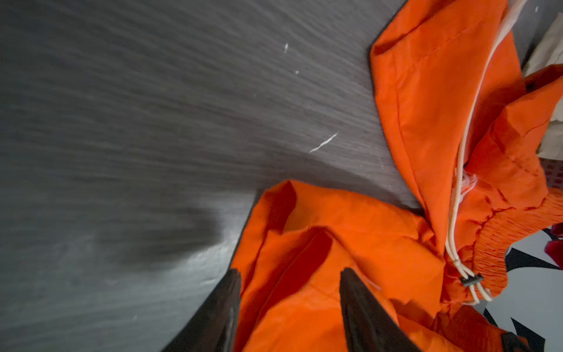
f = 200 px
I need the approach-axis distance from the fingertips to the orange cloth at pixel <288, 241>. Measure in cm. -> 2.7
